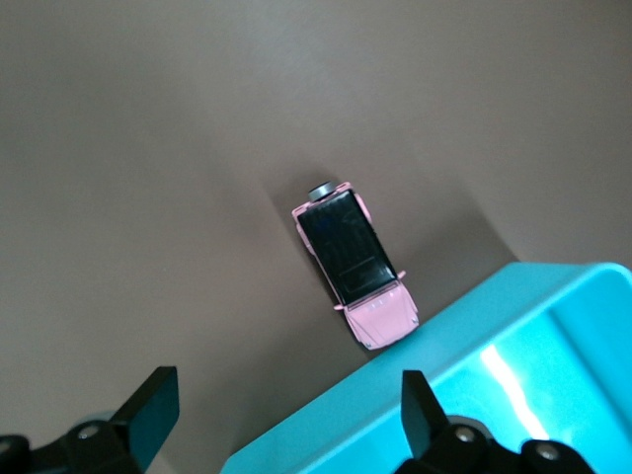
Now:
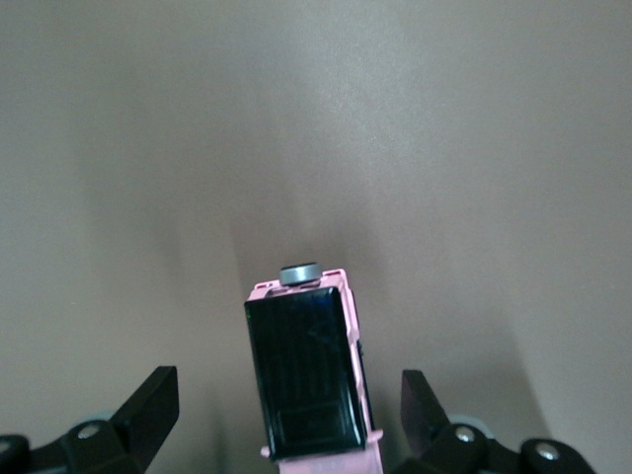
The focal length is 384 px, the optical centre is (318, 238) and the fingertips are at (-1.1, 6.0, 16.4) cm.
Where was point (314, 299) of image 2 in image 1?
[339, 200]
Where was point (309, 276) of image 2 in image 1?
[328, 191]
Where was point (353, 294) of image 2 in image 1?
[358, 197]
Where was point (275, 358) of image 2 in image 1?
[327, 244]
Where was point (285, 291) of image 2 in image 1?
[318, 203]
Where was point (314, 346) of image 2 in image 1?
[348, 228]
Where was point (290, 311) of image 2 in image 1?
[327, 212]
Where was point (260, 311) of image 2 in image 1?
[308, 219]
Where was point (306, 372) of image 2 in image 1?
[350, 242]
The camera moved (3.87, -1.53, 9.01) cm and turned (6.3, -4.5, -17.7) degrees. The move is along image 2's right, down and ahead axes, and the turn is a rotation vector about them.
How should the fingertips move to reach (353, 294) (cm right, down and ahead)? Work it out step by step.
In image 1: (358, 197)
Lens distortion: small
Without the rotation = (358, 197) rotated by (-6.3, 4.5, 17.7) degrees = (392, 257)
Parallax in x = 392 − 353 = 39 px
Pixels from centre = 392 − 318 = 74 px
Depth = (focal length × move right − pixels from centre × move ahead) ÷ parallax = (384 × 3.87 − 74 × 9.01) ÷ 39 = (1486.08 − 666.74) ÷ 39 = 819.34 ÷ 39 = 21.0 cm
Right of the camera = (x − centre x) × depth ÷ focal length = (353 − 318) × 21.0 ÷ 384 = 1.9 cm
Down from the camera = (y − centre y) × depth ÷ focal length = (294 − 238) × 21.0 ÷ 384 = 3.1 cm
From the fingertips = (right, down, depth) − fingertips = (1.9, 3.1, 21.0) − (-1.1, 6.0, 16.4) = (3.0, -2.9, 4.6) cm
Between the fingers? no
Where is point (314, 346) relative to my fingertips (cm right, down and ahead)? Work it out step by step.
In image 1: (348, 228)
Lens distortion: small
Without the rotation = (348, 228) rotated by (-6.3, 4.5, 17.7) degrees = (373, 284)
Parallax in y = 284 − 346 = -62 px
Pixels from centre = 284 − 238 = 46 px
Depth = (focal length × move down − pixels from centre × move ahead) ÷ parallax = (384 × (-1.53) − 46 × 9.01) ÷ (-62) = (-587.52 − 414.46) ÷ (-62) = -1001.98 ÷ (-62) = 16.2 cm
Right of the camera = (x − centre x) × depth ÷ focal length = (314 − 318) × 16.2 ÷ 384 = -0.2 cm
Down from the camera = (y − centre y) × depth ÷ focal length = (346 − 238) × 16.2 ÷ 384 = 4.6 cm
From the fingertips = (right, down, depth) − fingertips = (-0.2, 4.6, 16.2) − (-1.1, 6.0, 16.4) = (0.9, -1.4, -0.2) cm
Between the fingers? maybe
